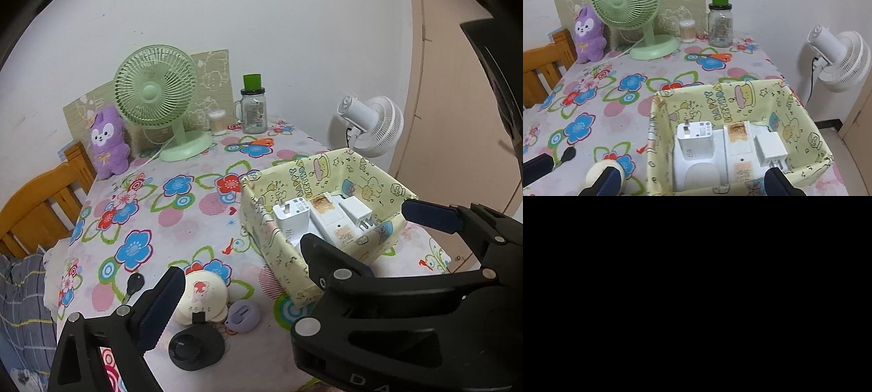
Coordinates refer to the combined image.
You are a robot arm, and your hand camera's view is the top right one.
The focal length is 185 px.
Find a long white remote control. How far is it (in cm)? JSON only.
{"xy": [738, 152], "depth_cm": 25.1}
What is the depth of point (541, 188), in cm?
24.7
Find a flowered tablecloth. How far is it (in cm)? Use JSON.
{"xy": [598, 104], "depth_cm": 40.3}
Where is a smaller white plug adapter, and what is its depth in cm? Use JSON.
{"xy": [771, 149], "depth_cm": 24.5}
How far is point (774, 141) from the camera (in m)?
0.26
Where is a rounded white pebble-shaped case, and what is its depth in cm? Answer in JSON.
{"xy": [702, 177], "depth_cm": 23.2}
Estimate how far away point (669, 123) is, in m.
0.28
